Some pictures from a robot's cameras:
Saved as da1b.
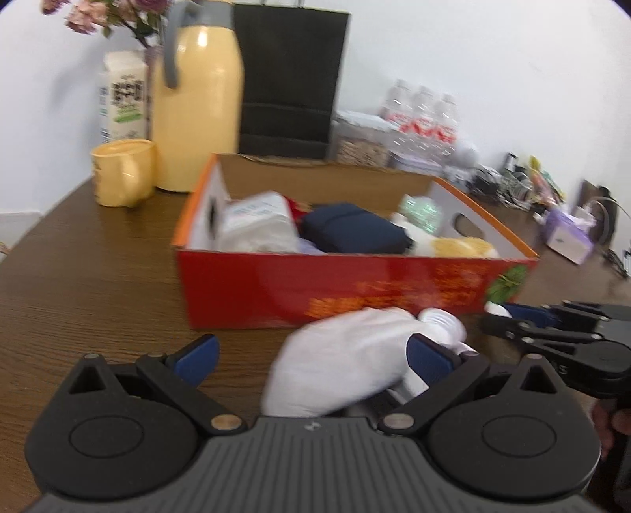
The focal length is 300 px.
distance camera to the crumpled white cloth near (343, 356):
6.7 in
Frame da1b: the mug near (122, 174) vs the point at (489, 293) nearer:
the point at (489, 293)
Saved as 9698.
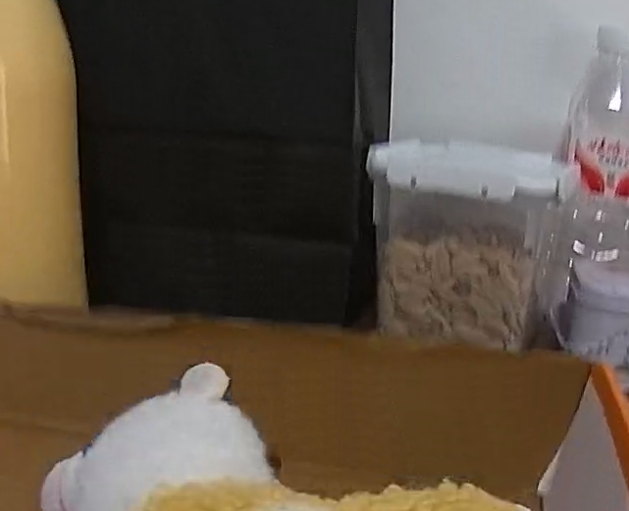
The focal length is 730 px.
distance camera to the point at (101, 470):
5.9 in
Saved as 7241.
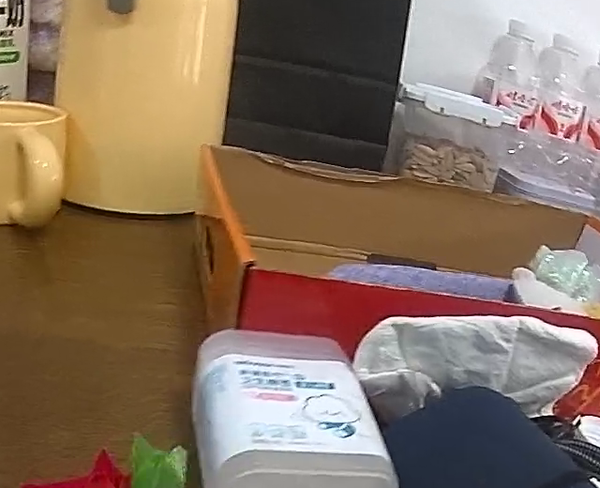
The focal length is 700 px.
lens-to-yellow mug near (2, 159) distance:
17.6 in
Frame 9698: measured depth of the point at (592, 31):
19.8 in
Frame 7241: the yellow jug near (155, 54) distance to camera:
19.5 in
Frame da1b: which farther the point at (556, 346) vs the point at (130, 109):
the point at (130, 109)
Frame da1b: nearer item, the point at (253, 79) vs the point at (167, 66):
the point at (167, 66)
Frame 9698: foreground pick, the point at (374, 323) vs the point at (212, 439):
the point at (212, 439)
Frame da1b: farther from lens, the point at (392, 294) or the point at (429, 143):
the point at (429, 143)
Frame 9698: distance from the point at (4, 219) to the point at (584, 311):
13.7 in
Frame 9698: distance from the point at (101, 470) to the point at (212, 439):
1.0 in
